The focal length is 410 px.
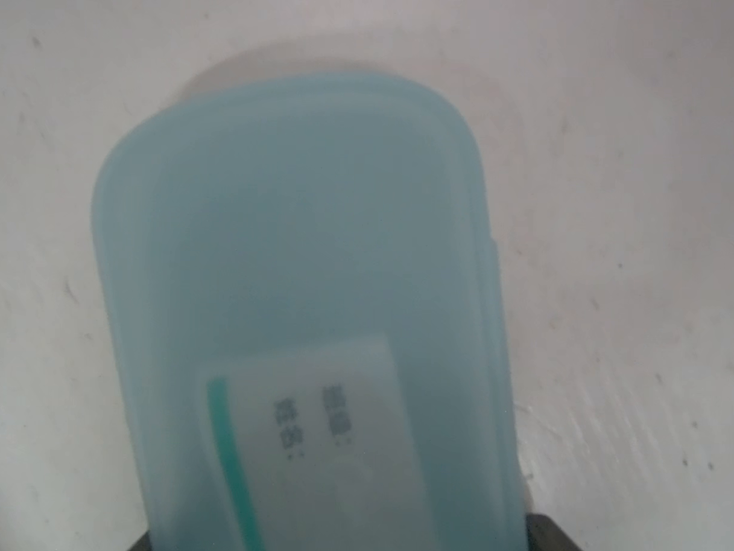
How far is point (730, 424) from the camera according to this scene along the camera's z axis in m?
0.10

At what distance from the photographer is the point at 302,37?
8.4cm

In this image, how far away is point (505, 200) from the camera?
0.09 m

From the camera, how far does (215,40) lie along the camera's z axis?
3.24 inches

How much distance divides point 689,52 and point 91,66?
12.2cm

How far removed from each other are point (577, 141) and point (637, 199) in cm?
1.7

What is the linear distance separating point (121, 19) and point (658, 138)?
0.371 feet

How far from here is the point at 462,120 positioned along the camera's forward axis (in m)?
0.09

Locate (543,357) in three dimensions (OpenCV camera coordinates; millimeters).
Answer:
(37, 17, 94)

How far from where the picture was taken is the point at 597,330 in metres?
0.10

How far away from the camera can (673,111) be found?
9.4 cm

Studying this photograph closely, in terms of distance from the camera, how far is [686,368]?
9.7 cm

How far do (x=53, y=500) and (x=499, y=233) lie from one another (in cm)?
11.6

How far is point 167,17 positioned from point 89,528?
108 mm

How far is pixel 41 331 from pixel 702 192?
5.70 inches

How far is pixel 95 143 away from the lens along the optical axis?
8.0 cm

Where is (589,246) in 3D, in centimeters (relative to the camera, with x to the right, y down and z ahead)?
(4.6, -0.5, 9.4)

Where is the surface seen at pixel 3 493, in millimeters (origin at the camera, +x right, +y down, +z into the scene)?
(-85, 47, 81)
